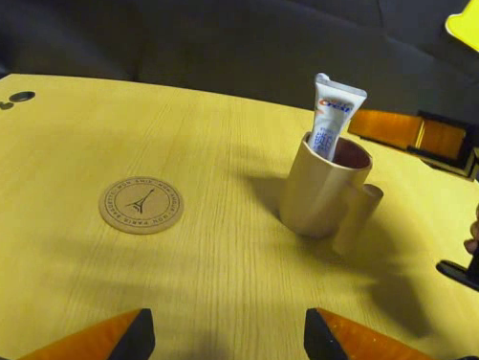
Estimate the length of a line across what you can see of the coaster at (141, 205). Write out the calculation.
Real size ≈ 9.1 cm
Opposite edges: (99, 205), (183, 205)
Size in pixels = 183 - 99 = 84 px
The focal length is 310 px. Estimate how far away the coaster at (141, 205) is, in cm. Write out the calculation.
Depth = focal length * real size / size in pixels = 310 * 9.1 / 84 = 33.6 cm
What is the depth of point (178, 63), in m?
0.545
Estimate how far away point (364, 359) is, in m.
0.089
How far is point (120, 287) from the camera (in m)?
0.231
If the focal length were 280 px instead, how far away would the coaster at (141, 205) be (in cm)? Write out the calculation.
Depth = focal length * real size / size in pixels = 280 * 9.1 / 84 = 30.3 cm
